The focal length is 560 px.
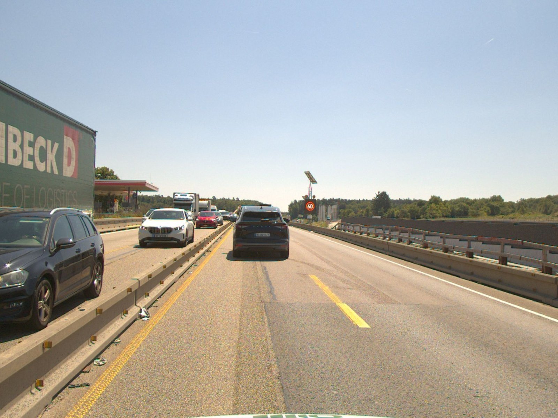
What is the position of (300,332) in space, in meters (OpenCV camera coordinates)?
(0.27, 1.48, 7.13)

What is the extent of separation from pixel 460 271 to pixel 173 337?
10.2 metres

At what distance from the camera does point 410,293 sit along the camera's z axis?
1069 centimetres

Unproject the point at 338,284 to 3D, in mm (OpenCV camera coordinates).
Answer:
(1242, 1504, 11753)

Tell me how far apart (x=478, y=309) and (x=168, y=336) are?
203 inches

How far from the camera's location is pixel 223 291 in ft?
34.4

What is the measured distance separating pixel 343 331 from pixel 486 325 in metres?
2.10

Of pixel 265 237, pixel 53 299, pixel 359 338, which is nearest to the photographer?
pixel 359 338

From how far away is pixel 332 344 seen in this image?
6542 mm

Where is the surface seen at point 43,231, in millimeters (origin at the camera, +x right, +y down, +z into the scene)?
(-4134, 384, 9807)

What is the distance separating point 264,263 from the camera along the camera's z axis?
1631cm

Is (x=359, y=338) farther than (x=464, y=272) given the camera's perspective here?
No

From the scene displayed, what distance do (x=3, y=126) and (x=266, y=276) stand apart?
6538 millimetres

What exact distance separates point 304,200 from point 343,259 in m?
47.8

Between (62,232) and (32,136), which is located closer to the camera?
(62,232)

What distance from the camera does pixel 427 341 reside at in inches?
265

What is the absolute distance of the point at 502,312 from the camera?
8965 millimetres

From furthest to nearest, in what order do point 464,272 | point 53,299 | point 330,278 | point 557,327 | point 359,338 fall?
point 464,272, point 330,278, point 557,327, point 53,299, point 359,338

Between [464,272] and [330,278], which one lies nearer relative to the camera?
[330,278]

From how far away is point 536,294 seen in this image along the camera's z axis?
11.1 meters

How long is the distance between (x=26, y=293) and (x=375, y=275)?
8.79 meters

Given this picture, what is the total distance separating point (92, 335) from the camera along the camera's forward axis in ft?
18.5

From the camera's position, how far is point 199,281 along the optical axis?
12.0m
